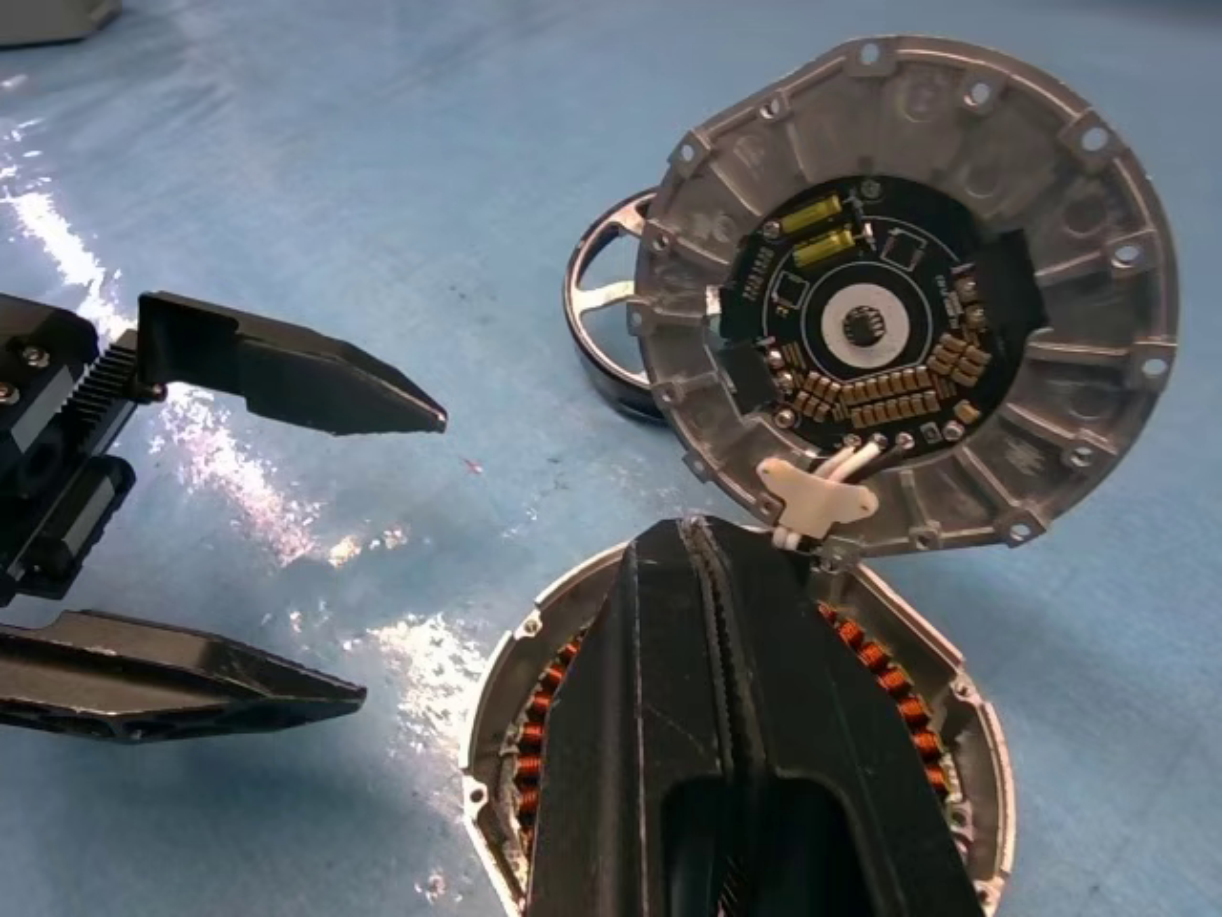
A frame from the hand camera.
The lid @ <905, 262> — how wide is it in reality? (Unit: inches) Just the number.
3.8
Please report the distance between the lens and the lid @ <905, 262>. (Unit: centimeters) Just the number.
13.3
